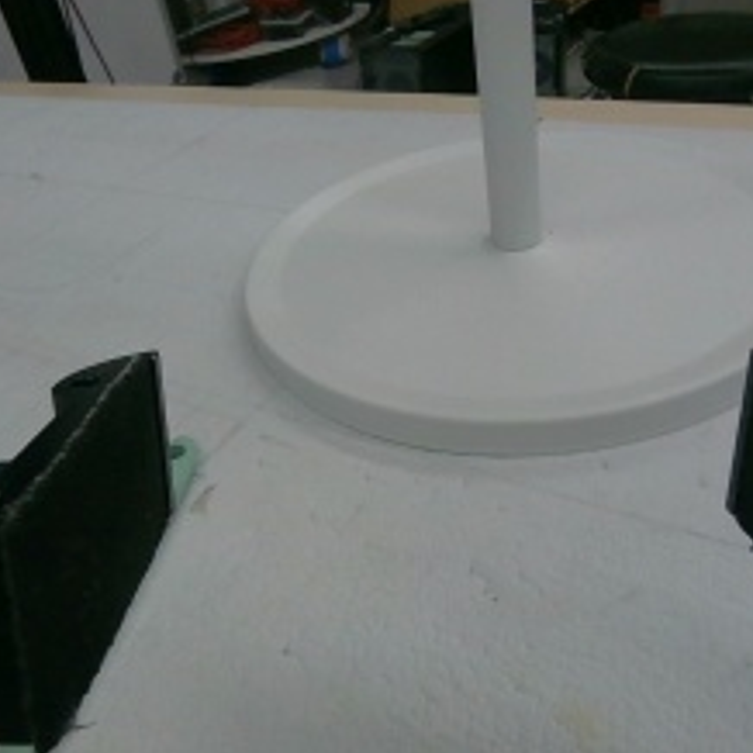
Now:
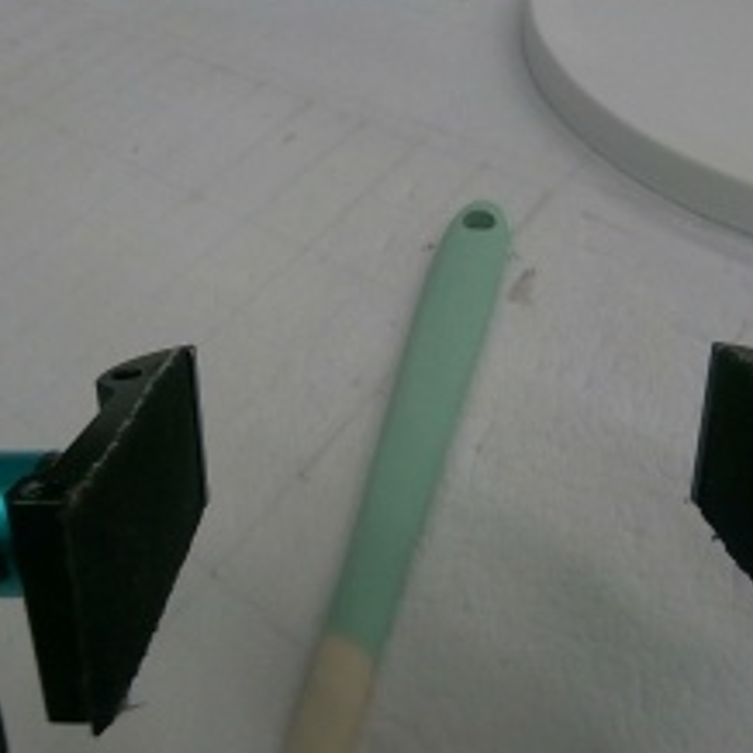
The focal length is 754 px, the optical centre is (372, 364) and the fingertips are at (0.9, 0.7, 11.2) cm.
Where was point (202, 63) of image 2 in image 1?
[3, 348]
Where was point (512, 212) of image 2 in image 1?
[210, 441]
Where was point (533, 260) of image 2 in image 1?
[216, 478]
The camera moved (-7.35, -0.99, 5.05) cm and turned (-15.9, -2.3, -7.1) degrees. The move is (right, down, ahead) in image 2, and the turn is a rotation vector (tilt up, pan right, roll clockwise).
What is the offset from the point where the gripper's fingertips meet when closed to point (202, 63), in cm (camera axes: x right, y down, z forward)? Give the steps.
In image 1: (3, 348)
Lens distortion: small
With the camera's turn undone = (3, 348) rotated by (15.9, 2.3, 7.1) degrees = (39, 88)
Shift in x = 39 - 202 = -163 px
Pixels from centre = 39 - 372 = -333 px
Depth = (focal length × move right - pixels from centre × move ahead) / shift = (754 × (-7.35) - (-333) × 5.05) / (-163) = (-5541.9 - (-1681.65)) / (-163) = -3860.25 / (-163) = 23.7 cm
Right of the camera = (x - centre x) × depth / focal length = (202 - 372) × 23.7 / 754 = -5.3 cm
Down from the camera = (y - centre y) × depth / focal length = (63 - 364) × 23.7 / 754 = -9.5 cm
From the fingertips = (right, down, depth) - fingertips = (-5.3, -9.5, 23.7) - (0.9, 0.7, 11.2) = (-6.2, -10.2, 12.5) cm
Would the fingertips close on that exact spot? no
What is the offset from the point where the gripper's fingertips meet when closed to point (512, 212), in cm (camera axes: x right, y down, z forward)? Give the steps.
In image 1: (210, 441)
Lens distortion: small
With the camera's turn undone = (210, 441) rotated by (15.9, 2.3, 7.1) degrees = (244, 212)
Shift in x = 244 - 512 = -268 px
Pixels from centre = 244 - 372 = -128 px
Depth = (focal length × move right - pixels from centre × move ahead) / shift = (754 × (-7.35) - (-128) × 5.05) / (-268) = (-5541.9 - (-646.4)) / (-268) = -4895.5 / (-268) = 18.3 cm
Right of the camera = (x - centre x) × depth / focal length = (512 - 372) × 18.3 / 754 = 3.4 cm
Down from the camera = (y - centre y) × depth / focal length = (212 - 364) × 18.3 / 754 = -3.7 cm
From the fingertips = (right, down, depth) - fingertips = (3.4, -3.7, 18.3) - (0.9, 0.7, 11.2) = (2.5, -4.4, 7.1) cm
Would the fingertips close on that exact spot? no
